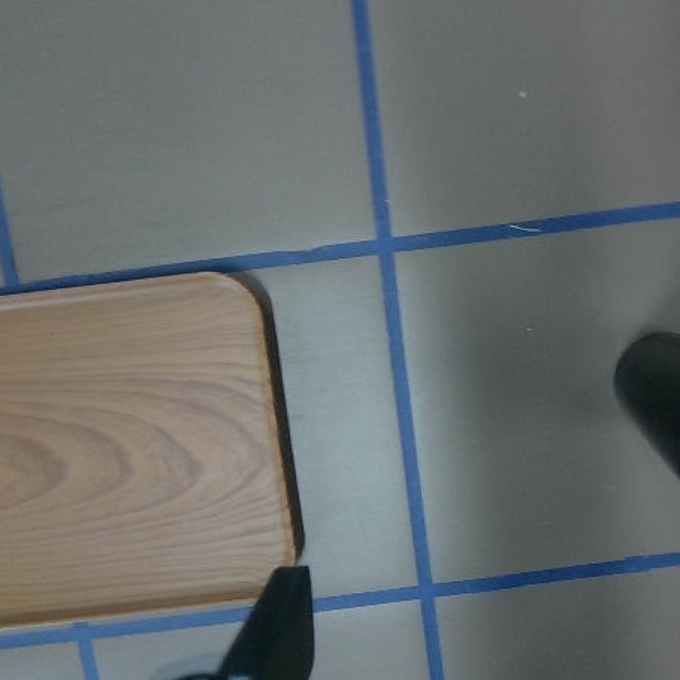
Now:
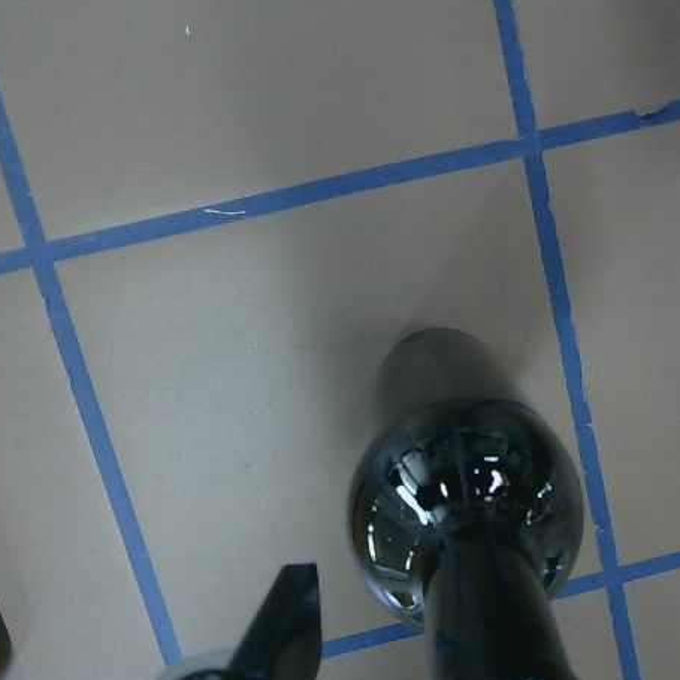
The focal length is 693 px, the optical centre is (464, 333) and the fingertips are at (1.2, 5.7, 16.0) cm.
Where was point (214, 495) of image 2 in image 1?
[477, 444]
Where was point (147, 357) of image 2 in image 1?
[447, 330]
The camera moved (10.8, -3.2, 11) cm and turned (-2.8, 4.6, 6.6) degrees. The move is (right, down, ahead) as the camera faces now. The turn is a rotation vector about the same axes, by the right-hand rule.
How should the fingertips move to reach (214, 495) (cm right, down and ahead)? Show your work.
Same point in image 1: (477, 444)
Lens distortion: small
Without the rotation = (477, 444) rotated by (2.8, -4.6, -6.6) degrees = (432, 411)
Parallax in x = 432 − 214 = 218 px
Pixels from centre = 432 − 464 = -32 px
Depth = (focal length × move right − pixels from centre × move ahead) / parallax = (693 × 10.8 − (-32) × 11) / 218 = (7484.4 − (-352)) / 218 = 7836.4 / 218 = 35.9 cm
Right of the camera = (x − centre x) × depth / focal length = (214 − 464) × 35.9 / 693 = -13.0 cm
Down from the camera = (y − centre y) × depth / focal length = (495 − 333) × 35.9 / 693 = 8.4 cm
From the fingertips = (right, down, depth) − fingertips = (-13.0, 8.4, 35.9) − (1.2, 5.7, 16.0) = (-14.2, 2.7, 19.9) cm
If I closed now, would that point be between the fingertips? no
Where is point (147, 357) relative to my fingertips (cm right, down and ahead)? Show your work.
Same point in image 1: (447, 330)
Lens distortion: small
Without the rotation = (447, 330) rotated by (2.8, -4.6, -6.6) degrees = (389, 301)
Parallax in x = 389 − 147 = 242 px
Pixels from centre = 389 − 464 = -75 px
Depth = (focal length × move right − pixels from centre × move ahead) / parallax = (693 × 10.8 − (-75) × 11) / 242 = (7484.4 − (-825)) / 242 = 8309.4 / 242 = 34.3 cm
Right of the camera = (x − centre x) × depth / focal length = (147 − 464) × 34.3 / 693 = -15.7 cm
Down from the camera = (y − centre y) × depth / focal length = (357 − 333) × 34.3 / 693 = 1.2 cm
From the fingertips = (right, down, depth) − fingertips = (-15.7, 1.2, 34.3) − (1.2, 5.7, 16.0) = (-16.9, -4.5, 18.3) cm
If I closed now, would that point be between the fingertips? no
